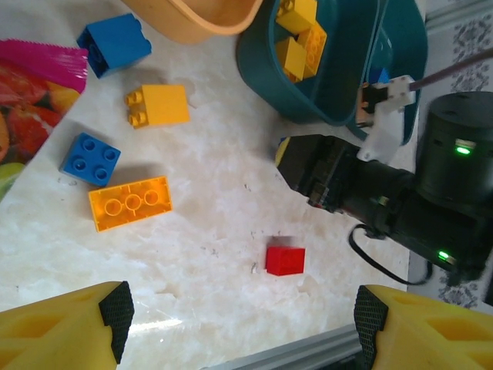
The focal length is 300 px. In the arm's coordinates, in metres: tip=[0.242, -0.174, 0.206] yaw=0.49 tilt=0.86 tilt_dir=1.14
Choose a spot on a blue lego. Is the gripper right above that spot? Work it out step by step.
Blue lego: pixel (115, 42)
Going straight down, the gripper lands at: (77, 233)
Error right in the picture ≈ 0.015 m
Error up in the picture ≈ 0.144 m
Picture right, in the arm's axes = (cos(yaw), sin(yaw)) = (cos(0.49), sin(0.49)) = (0.882, 0.471)
Picture up, in the arm's axes = (-sin(yaw), cos(yaw)) = (-0.471, 0.882)
Move = error right × picture right + error up × picture up = 0.015 × (0.882, 0.471) + 0.144 × (-0.471, 0.882) = (-0.055, 0.134) m
Goal = tip + move = (0.242, -0.174) + (-0.055, 0.134) = (0.187, -0.040) m
Length of the move = √((-0.055)² + 0.134²) = 0.145 m
Lined up (within 0.02 m)? 0.145 ≥ 0.02, so no
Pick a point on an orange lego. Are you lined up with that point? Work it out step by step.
Orange lego: pixel (117, 206)
Going straight down, the gripper lands at: (77, 233)
Error right in the picture ≈ 0.023 m
Error up in the picture ≈ 0.023 m
Picture right, in the arm's axes = (cos(yaw), sin(yaw)) = (cos(0.49), sin(0.49)) = (0.882, 0.471)
Picture up, in the arm's axes = (-sin(yaw), cos(yaw)) = (-0.471, 0.882)
Move = error right × picture right + error up × picture up = 0.023 × (0.882, 0.471) + 0.023 × (-0.471, 0.882) = (0.009, 0.031) m
Goal = tip + move = (0.242, -0.174) + (0.009, 0.031) = (0.251, -0.143) m
Length of the move = √(0.009² + 0.031²) = 0.032 m
Lined up (within 0.02 m)? 0.032 ≥ 0.02, so no
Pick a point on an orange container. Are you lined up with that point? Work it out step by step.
Orange container: pixel (186, 21)
Going straight down, the gripper lands at: (77, 233)
Error right in the picture ≈ 0.060 m
Error up in the picture ≈ 0.168 m
Picture right, in the arm's axes = (cos(yaw), sin(yaw)) = (cos(0.49), sin(0.49)) = (0.882, 0.471)
Picture up, in the arm's axes = (-sin(yaw), cos(yaw)) = (-0.471, 0.882)
Move = error right × picture right + error up × picture up = 0.060 × (0.882, 0.471) + 0.168 × (-0.471, 0.882) = (-0.026, 0.176) m
Goal = tip + move = (0.242, -0.174) + (-0.026, 0.176) = (0.216, 0.002) m
Length of the move = √((-0.026)² + 0.176²) = 0.178 m
Lined up (within 0.02 m)? 0.178 ≥ 0.02, so no
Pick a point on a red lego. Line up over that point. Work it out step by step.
Red lego: pixel (283, 260)
Going straight down, the gripper lands at: (77, 233)
Error right in the picture ≈ 0.214 m
Error up in the picture ≈ -0.045 m
Picture right, in the arm's axes = (cos(yaw), sin(yaw)) = (cos(0.49), sin(0.49)) = (0.882, 0.471)
Picture up, in the arm's axes = (-sin(yaw), cos(yaw)) = (-0.471, 0.882)
Move = error right × picture right + error up × picture up = 0.214 × (0.882, 0.471) + (-0.045) × (-0.471, 0.882) = (0.210, 0.061) m
Goal = tip + move = (0.242, -0.174) + (0.210, 0.061) = (0.452, -0.113) m
Length of the move = √(0.210² + 0.061²) = 0.219 m
Lined up to begin with (within 0.02 m)? 0.219 ≥ 0.02, so no
